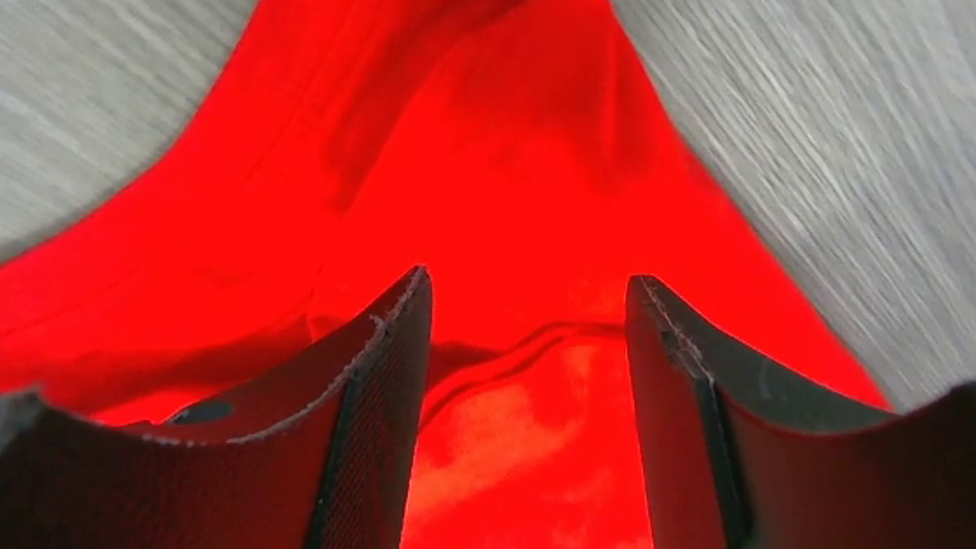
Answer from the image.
The left/right displacement of the red fabric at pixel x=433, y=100 relative to the tool tip is 2.3cm left.
The red fabric lies ahead of the gripper tips, along the gripper axis, by 4.0cm.
